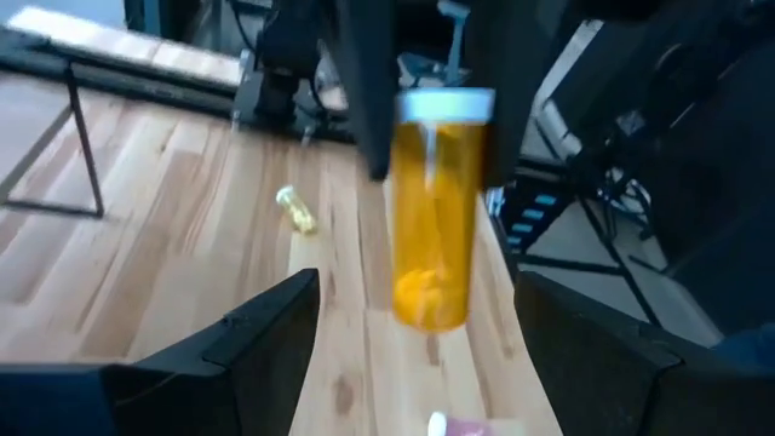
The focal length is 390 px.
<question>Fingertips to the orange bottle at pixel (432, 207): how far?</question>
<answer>I'd put it at 24 mm.</answer>
